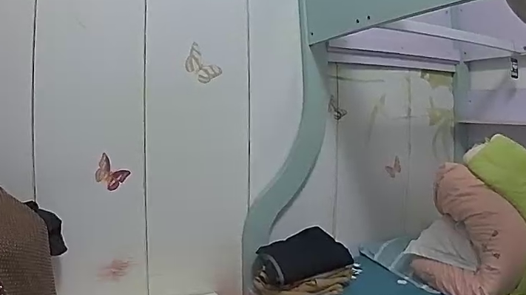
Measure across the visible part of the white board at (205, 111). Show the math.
Physical size ~ 39.8 cm
Opposite edges: (145, 111), (248, 111)
Apparent size = 248 - 145 = 103 px
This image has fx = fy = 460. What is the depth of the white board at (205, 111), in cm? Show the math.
Depth = focal length * physical size / apparent size = 460 * 39.8 / 103 = 177.7 cm
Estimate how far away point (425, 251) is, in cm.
159.9
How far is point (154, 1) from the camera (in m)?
1.615
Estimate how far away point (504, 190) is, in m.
1.355
